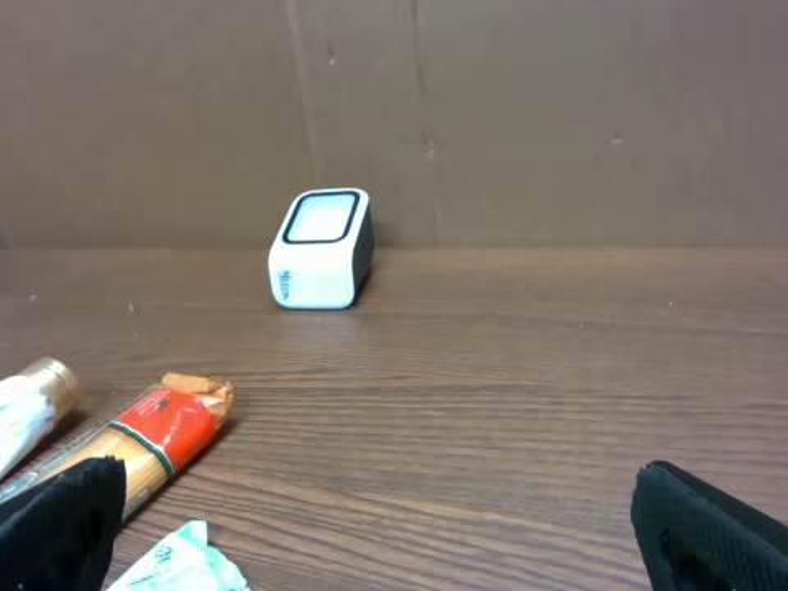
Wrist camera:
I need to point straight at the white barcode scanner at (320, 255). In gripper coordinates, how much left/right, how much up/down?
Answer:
Move the gripper 5.7 cm left and 11.1 cm down.
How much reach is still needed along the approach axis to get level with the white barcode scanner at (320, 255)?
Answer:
Close to 41.6 cm.
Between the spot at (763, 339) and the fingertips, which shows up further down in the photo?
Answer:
The fingertips are further down in the photo.
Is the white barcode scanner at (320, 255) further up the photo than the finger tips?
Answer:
Yes.
